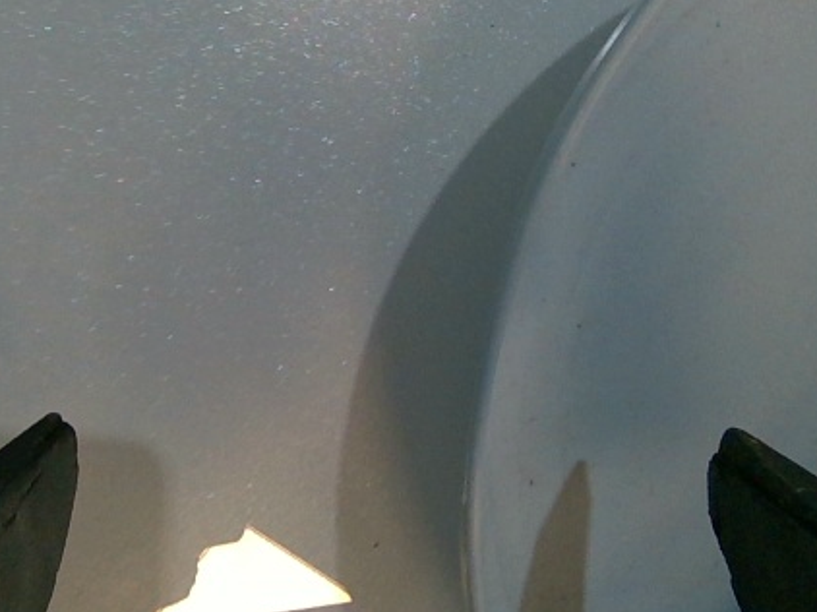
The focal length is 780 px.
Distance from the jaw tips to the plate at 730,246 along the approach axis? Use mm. About 34 millimetres.
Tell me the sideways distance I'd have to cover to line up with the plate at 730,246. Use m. Around 0.059 metres right.
